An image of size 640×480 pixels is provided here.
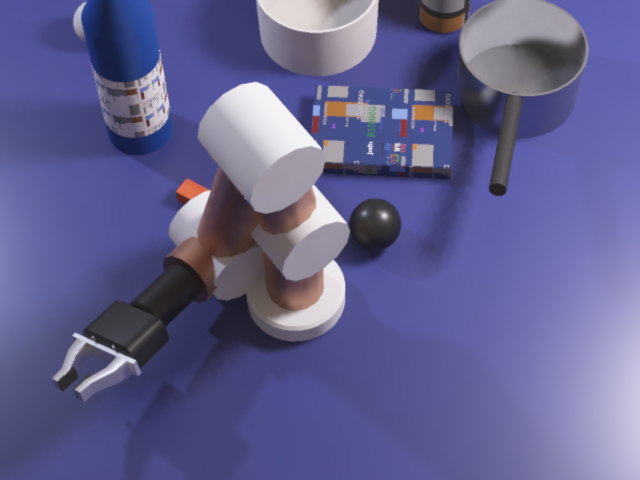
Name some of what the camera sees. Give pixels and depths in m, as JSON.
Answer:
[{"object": "pot", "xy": [520, 64], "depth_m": 1.992}]

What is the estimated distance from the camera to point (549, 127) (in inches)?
75.66

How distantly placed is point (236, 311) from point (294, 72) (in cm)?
38.8

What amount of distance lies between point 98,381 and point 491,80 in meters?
0.72

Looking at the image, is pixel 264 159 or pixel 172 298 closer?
pixel 264 159

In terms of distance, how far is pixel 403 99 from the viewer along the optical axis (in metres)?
1.94

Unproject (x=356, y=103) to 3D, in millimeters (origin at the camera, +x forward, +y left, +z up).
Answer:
(1933, -49, 184)

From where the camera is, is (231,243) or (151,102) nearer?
(231,243)

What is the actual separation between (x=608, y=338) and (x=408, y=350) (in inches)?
9.71

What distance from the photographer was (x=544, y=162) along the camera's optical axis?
1907 millimetres

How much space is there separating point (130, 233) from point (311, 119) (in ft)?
0.97

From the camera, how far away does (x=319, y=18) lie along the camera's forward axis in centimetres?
204.4

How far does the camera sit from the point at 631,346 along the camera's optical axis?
175.6 cm

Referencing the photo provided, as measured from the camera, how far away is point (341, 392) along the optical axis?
68.07 inches

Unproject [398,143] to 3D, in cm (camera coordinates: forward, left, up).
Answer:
(189.6, -10.4, 12.8)

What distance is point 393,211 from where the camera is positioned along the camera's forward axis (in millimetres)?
1800

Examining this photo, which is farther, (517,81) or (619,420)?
(517,81)

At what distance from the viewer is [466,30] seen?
1923mm
